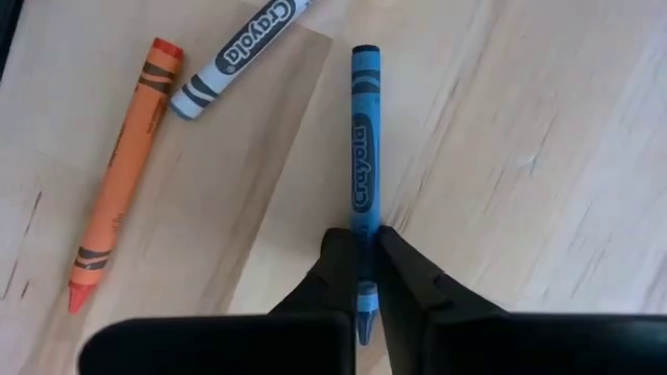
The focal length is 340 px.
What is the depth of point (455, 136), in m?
0.091
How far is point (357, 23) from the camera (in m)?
0.087
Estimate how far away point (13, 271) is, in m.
0.101
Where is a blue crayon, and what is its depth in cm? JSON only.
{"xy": [367, 58], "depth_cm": 8.6}
